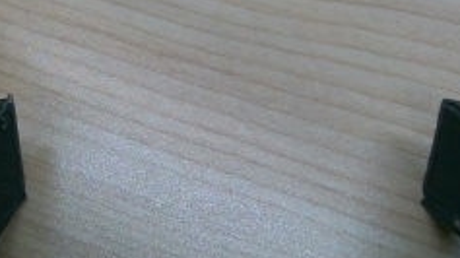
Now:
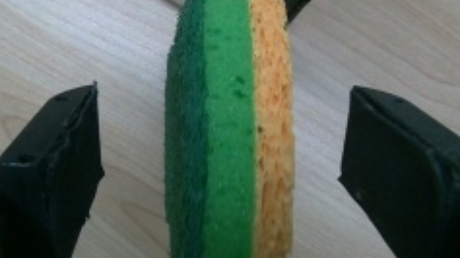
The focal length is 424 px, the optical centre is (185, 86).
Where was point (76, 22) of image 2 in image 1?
out of view
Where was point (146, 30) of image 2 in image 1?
out of view
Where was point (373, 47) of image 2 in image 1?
out of view
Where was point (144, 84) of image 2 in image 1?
out of view
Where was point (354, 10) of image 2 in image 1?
out of view
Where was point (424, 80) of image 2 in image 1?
out of view
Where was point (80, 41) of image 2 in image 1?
out of view
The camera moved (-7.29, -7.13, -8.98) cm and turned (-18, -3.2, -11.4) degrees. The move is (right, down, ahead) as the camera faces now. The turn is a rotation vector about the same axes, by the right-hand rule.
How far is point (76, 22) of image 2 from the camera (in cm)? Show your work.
Same point in image 1: out of view, so can't triangulate
Estimated depth ≈ 20.2 cm
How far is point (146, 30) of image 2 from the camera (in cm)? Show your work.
Same point in image 1: out of view, so can't triangulate
Estimated depth ≈ 20.2 cm
